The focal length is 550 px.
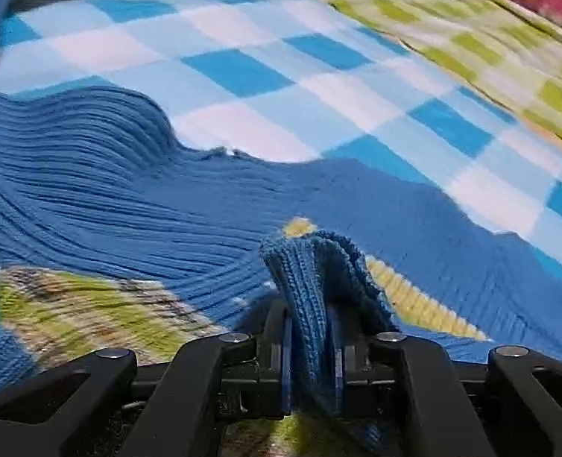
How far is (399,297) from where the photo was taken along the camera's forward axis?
19.9 cm

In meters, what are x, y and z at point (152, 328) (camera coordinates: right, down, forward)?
(-0.036, 0.028, 0.151)

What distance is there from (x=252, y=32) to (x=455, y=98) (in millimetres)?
169

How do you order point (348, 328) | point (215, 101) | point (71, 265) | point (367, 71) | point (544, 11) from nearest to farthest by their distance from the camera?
1. point (348, 328)
2. point (71, 265)
3. point (215, 101)
4. point (367, 71)
5. point (544, 11)

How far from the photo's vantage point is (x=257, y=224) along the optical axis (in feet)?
0.677

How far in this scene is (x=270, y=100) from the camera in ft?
1.017

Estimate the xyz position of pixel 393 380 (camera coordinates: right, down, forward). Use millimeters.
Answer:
(20, 28, 96)

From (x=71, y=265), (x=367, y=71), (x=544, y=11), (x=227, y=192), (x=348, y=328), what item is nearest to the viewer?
(x=348, y=328)

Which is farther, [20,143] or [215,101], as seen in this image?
[215,101]

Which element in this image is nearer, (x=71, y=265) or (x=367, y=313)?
(x=367, y=313)

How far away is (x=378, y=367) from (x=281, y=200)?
5.02 inches

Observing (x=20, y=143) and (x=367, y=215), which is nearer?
(x=20, y=143)

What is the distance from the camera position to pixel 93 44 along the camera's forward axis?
0.302 m

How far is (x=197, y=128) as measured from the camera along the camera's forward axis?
260mm

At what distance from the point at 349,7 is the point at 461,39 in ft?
0.456

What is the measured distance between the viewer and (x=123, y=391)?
0.084 m

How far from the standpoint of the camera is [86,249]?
0.519ft

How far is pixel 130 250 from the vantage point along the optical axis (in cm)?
16.8

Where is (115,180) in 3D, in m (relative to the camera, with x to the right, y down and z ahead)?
(-0.056, -0.016, 0.183)

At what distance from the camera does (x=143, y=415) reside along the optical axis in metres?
0.073

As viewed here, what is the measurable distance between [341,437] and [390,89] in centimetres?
30.2

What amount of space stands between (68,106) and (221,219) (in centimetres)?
7.2

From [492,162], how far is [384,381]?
29.2cm
